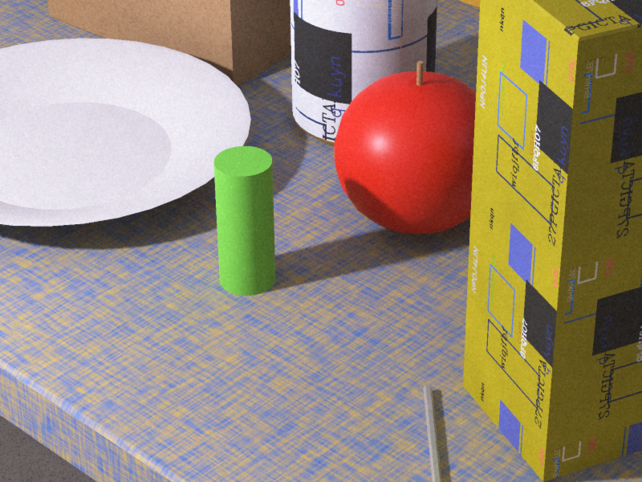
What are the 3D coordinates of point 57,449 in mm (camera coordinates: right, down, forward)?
(-101, 79, 683)

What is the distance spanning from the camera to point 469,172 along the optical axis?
0.724 m

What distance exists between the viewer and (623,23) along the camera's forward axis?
53.8 centimetres

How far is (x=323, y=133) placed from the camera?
813 millimetres

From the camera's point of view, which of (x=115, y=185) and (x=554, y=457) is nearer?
(x=554, y=457)

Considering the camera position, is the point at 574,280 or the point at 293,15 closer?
the point at 574,280

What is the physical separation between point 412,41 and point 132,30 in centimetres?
17.0

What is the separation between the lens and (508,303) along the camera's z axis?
2.025ft

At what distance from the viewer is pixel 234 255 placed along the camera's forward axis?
71.2 cm

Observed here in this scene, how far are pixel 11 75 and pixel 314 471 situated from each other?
1.005 feet

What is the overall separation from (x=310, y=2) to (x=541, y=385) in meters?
0.244

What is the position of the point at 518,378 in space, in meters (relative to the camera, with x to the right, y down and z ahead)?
(0.069, 0.048, 0.625)

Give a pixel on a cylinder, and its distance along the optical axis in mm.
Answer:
[245, 220], 702 mm

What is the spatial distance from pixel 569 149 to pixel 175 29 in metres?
0.361

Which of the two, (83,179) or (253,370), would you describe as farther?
(83,179)

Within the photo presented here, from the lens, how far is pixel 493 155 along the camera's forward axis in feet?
1.971

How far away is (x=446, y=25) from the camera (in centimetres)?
91.9

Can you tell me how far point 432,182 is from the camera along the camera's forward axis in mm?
719
